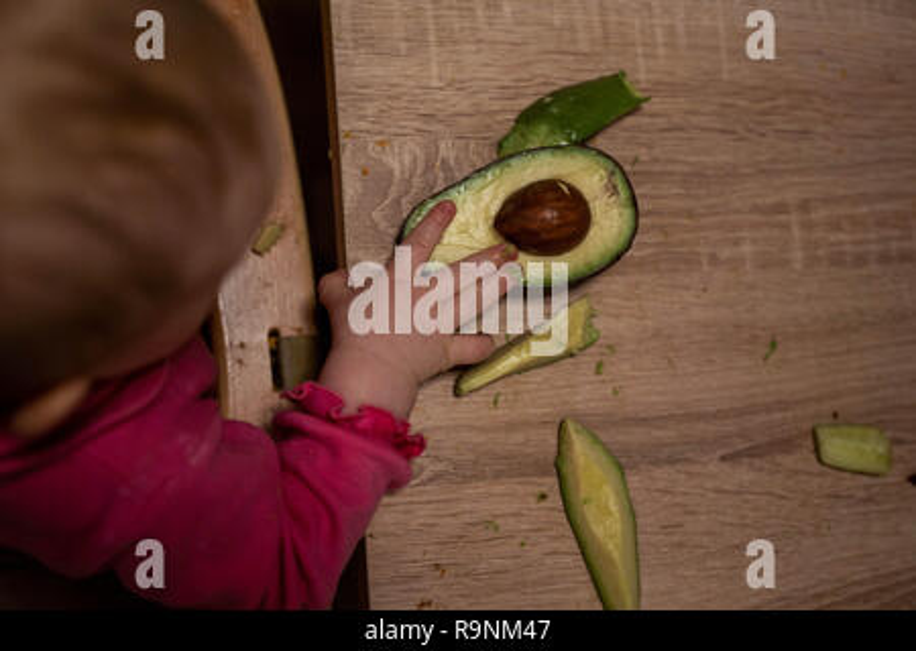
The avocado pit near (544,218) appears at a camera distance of 559 millimeters.
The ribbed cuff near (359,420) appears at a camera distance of 543 millimeters.
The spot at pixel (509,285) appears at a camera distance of 574 millimeters.
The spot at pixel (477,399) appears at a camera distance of 579 millimeters.
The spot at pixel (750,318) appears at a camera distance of 600 millimeters.
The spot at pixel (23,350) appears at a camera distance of 421 millimeters.
